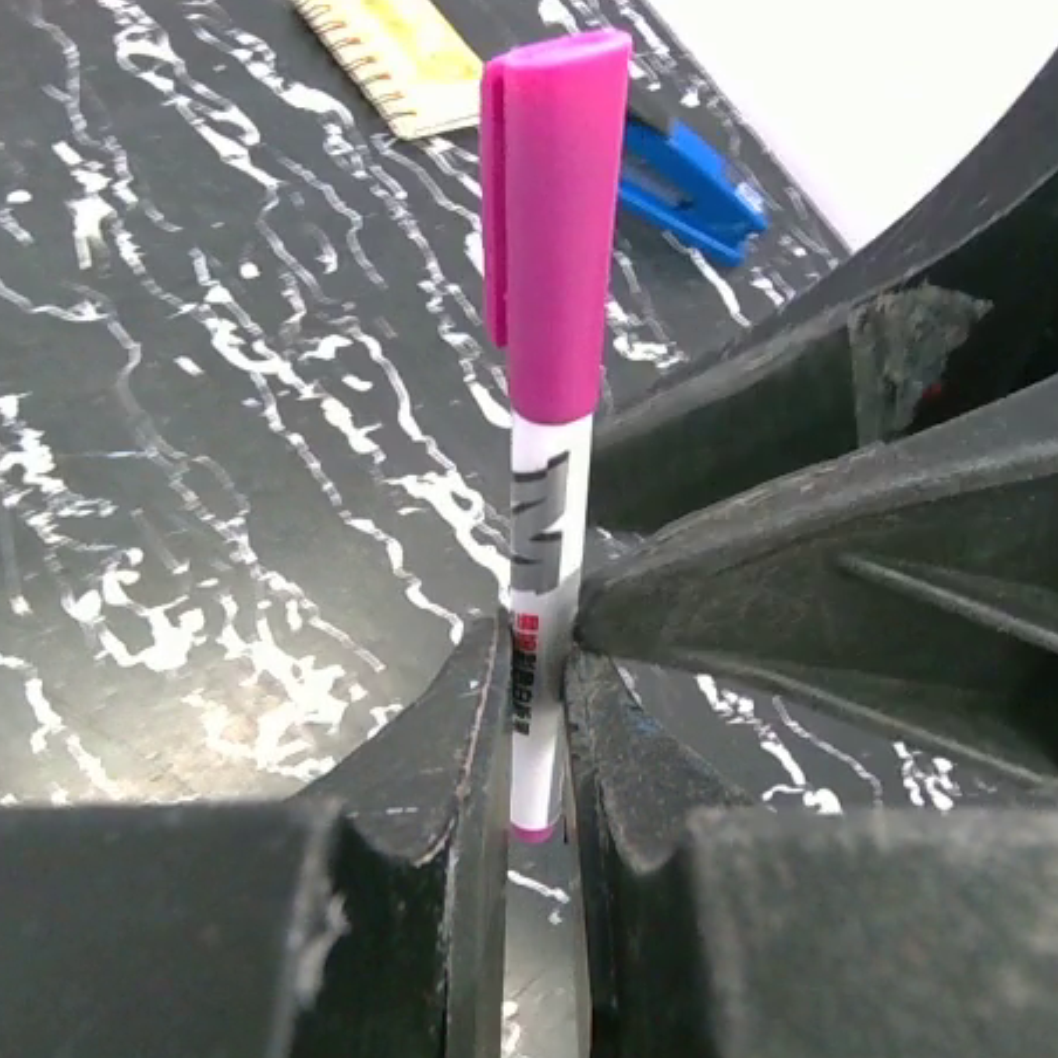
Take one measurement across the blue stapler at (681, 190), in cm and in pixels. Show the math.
Physical size ≈ 5.1 cm
Opposite edges: (659, 226), (708, 146)
Size in pixels = √((708 − 659)² + (226 − 146)²) = 94 px
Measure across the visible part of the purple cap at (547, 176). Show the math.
Physical size ≈ 4.1 cm
Opposite edges: (527, 419), (559, 41)
Size in pixels = √((559 − 527)² + (419 − 41)²) = 379 px
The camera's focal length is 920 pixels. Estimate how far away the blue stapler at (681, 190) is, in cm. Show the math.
Distance from the camera = focal length × physical size ÷ size in pixels = 920 × 5.1 ÷ 94 = 49.9 cm
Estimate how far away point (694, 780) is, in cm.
8.7
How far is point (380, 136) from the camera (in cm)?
47.1
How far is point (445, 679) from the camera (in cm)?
12.0
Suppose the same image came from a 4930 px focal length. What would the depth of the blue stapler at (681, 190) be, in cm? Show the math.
Distance from the camera = focal length × physical size ÷ size in pixels = 4930 × 5.1 ÷ 94 = 267.5 cm
